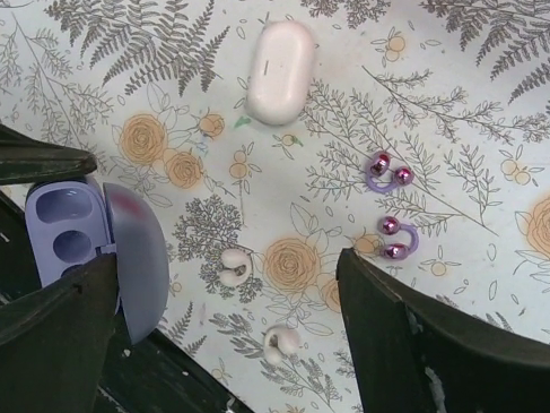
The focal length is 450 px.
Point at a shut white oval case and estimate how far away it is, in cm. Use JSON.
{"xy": [278, 71], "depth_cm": 28.7}
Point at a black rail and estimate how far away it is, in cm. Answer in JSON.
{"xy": [165, 405], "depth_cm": 35.7}
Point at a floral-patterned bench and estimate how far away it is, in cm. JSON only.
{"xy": [505, 66], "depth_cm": 27.2}
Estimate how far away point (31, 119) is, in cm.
37.1
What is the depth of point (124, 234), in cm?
15.6
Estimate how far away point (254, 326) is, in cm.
32.9
